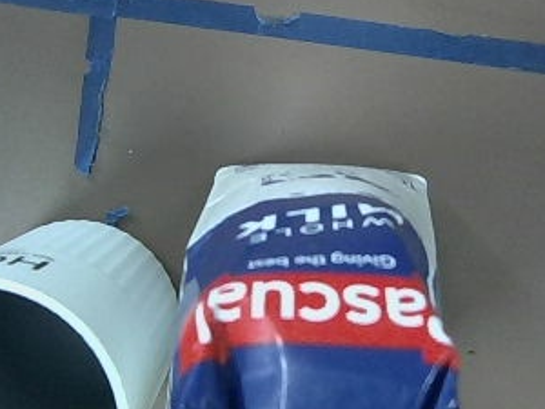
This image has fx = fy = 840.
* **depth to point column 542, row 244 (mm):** 303
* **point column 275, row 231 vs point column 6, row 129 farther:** point column 6, row 129
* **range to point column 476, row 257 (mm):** 305
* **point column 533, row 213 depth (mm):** 301
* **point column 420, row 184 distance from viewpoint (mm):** 300
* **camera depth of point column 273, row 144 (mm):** 303
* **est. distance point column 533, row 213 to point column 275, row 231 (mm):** 138
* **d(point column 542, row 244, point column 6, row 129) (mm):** 199
